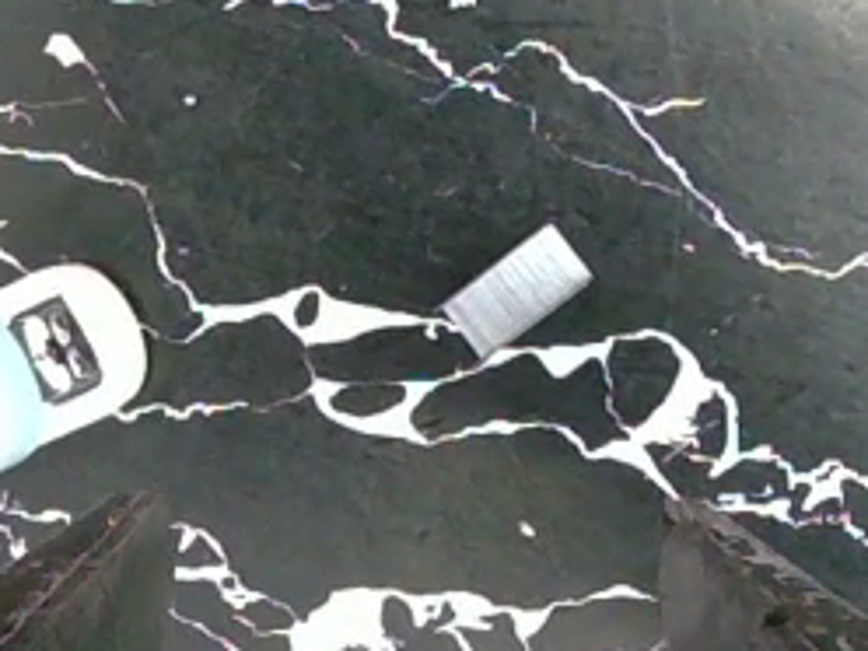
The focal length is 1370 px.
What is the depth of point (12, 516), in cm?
27.5
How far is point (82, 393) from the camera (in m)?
0.26
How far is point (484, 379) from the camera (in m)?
0.25
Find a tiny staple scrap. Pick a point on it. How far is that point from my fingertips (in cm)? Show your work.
Where the fingertips would meet: at (407, 533), depth ≈ 14.9 cm
Tiny staple scrap: at (533, 281), depth ≈ 24.2 cm
Ahead = object depth - fingertip depth = 24.2 - 14.9 = 9.3 cm
Right of the fingertips ≈ 2.1 cm
Down from the fingertips ≈ -3.2 cm
Straight-line distance = √(ahead² + right² + down²) = √(9.3² + 2.1² + (-3.2)²) = 10.1 cm
